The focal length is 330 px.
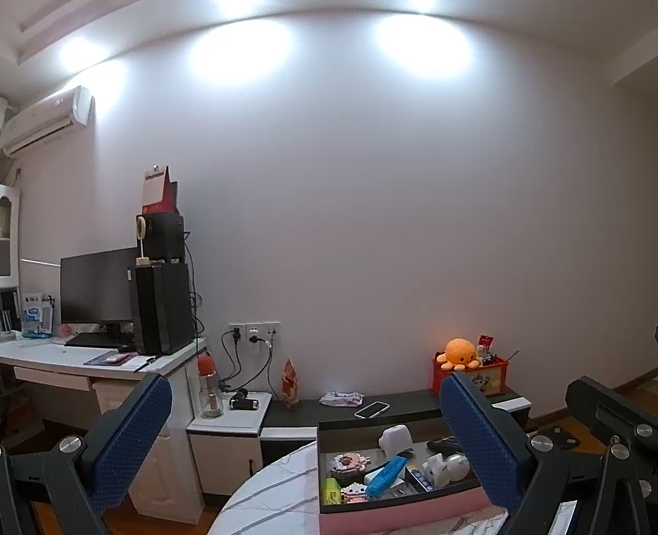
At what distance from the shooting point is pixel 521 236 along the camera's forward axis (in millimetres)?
1524

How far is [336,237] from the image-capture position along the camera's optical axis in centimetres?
149.0

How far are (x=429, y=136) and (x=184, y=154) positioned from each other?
4.105 ft

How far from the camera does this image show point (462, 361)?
1299 millimetres

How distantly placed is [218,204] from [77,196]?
95.0 centimetres

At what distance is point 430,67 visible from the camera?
1519 mm

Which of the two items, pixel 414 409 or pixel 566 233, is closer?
pixel 414 409

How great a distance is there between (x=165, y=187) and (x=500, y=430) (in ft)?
4.716

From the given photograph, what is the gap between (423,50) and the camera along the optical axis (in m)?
1.519

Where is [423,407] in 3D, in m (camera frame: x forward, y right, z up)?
(1.297, 0.425, -0.607)

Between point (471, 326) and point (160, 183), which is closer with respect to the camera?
point (160, 183)

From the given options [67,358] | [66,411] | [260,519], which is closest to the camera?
[260,519]

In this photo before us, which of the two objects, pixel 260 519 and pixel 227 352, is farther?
pixel 227 352

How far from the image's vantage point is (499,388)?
4.251 ft

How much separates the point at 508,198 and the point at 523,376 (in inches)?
38.46

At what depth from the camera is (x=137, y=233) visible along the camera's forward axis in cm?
116.0

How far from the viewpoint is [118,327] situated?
135.7 cm

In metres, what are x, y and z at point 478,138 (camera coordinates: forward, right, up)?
(1.522, 0.814, 0.691)

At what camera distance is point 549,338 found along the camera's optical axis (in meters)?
1.528

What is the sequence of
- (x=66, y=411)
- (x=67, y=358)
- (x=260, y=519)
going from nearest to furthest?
(x=260, y=519) → (x=67, y=358) → (x=66, y=411)

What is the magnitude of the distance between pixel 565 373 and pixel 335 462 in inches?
72.51

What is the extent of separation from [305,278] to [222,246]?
0.422m

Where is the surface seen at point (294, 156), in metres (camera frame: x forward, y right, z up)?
(1.488, -0.160, 0.533)
